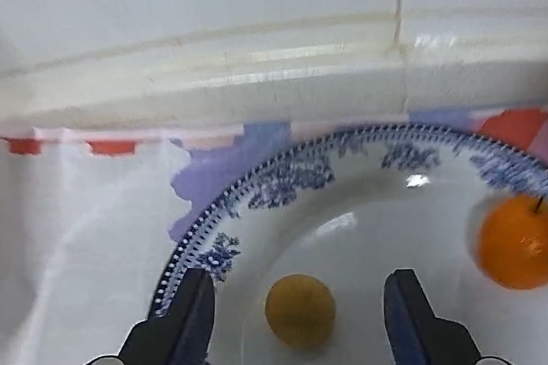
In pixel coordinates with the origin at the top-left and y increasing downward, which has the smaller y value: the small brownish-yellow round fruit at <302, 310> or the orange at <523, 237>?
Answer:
the orange
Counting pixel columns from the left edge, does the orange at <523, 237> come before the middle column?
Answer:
no
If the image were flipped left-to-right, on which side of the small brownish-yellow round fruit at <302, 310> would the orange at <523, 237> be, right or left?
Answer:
left
